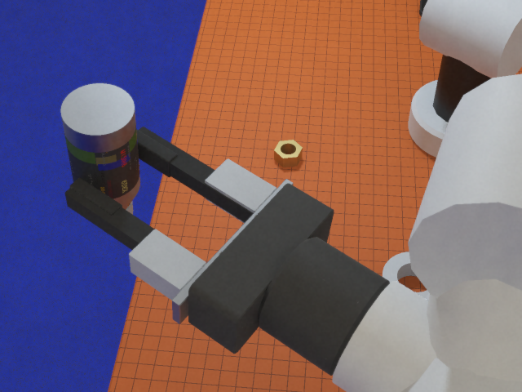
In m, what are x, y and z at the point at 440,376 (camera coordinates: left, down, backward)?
(-0.089, 0.089, -0.390)

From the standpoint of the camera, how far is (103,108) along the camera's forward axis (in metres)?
0.466

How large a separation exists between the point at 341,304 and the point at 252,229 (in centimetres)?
7.2

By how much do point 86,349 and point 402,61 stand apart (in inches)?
36.52

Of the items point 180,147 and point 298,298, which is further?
point 180,147

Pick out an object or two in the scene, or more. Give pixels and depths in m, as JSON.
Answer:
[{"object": "bottle", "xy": [103, 140], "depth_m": 0.457}]

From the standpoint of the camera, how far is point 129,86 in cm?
209.8

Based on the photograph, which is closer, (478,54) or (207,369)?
(207,369)

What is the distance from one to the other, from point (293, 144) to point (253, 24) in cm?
23.4

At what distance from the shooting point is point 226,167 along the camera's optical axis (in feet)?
1.636

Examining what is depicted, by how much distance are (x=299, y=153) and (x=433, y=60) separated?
23.5 centimetres

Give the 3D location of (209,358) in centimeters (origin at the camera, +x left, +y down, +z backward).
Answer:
(4.3, 13.6, -65.9)

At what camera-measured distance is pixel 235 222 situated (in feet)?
2.495

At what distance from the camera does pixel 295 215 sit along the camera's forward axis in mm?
465

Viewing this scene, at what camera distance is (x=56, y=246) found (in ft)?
5.670

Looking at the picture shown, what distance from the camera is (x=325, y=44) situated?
95.1 centimetres

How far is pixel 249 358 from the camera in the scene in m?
0.659

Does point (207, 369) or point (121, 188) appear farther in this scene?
point (207, 369)
